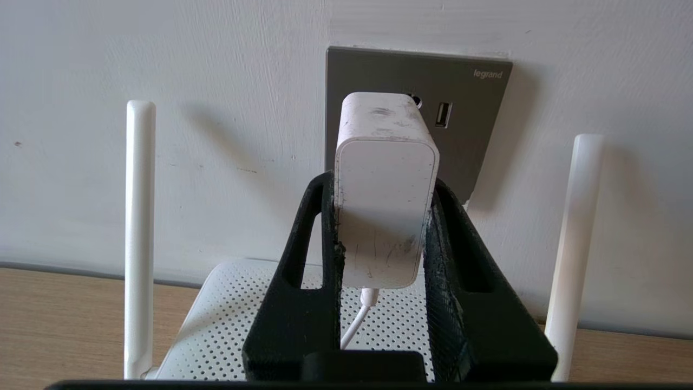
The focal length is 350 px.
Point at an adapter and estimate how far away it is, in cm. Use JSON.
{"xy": [385, 189], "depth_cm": 10.5}
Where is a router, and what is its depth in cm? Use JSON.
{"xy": [227, 324], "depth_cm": 21.3}
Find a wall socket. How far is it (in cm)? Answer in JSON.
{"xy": [476, 114], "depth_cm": 17.3}
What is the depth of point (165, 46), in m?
0.173
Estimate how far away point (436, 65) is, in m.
0.161
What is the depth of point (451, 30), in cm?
16.4
